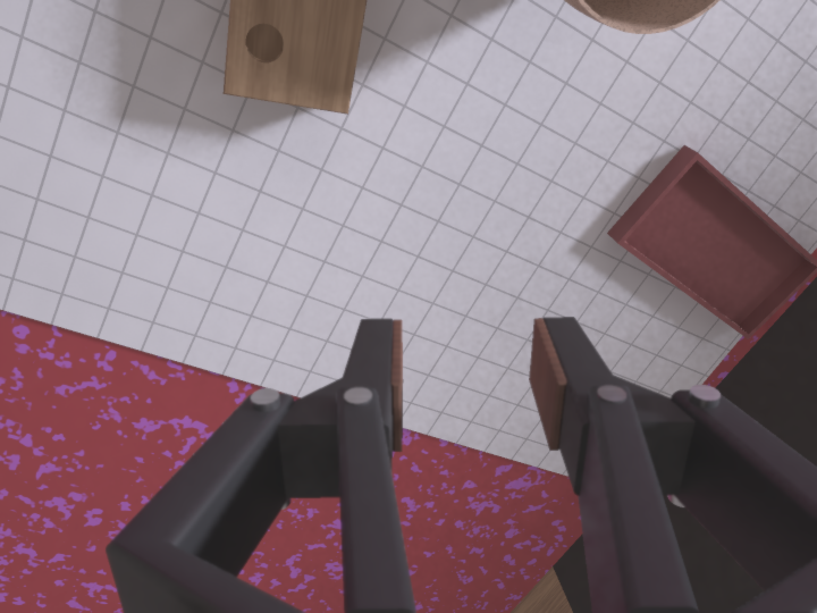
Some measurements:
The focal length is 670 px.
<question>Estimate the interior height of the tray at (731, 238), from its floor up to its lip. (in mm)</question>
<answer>8 mm</answer>
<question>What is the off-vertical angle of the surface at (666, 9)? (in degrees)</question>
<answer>4 deg</answer>
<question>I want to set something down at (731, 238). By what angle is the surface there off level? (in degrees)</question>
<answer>0 deg</answer>
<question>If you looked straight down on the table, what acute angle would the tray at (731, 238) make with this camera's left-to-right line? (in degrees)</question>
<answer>37 deg</answer>
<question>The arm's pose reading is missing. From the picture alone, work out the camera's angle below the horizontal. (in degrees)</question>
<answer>57 deg</answer>
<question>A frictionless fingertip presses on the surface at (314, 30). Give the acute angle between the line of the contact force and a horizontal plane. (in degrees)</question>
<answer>90 deg</answer>
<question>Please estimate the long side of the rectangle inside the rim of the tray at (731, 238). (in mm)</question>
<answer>93 mm</answer>
